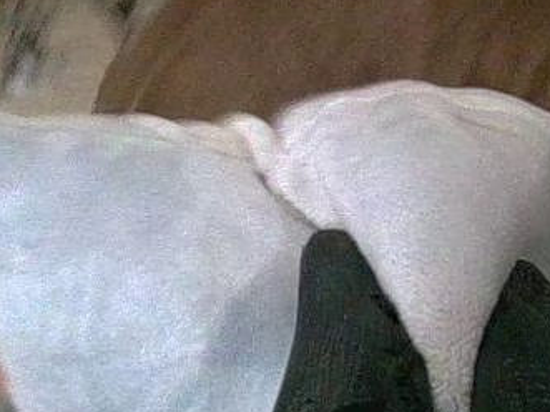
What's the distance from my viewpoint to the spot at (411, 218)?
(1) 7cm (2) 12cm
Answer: 1
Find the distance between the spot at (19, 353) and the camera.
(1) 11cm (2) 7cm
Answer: 1
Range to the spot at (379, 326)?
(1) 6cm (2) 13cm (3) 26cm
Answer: 1
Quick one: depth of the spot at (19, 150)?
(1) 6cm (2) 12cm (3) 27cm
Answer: 2
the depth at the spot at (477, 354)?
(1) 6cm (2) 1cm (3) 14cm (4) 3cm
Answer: 1
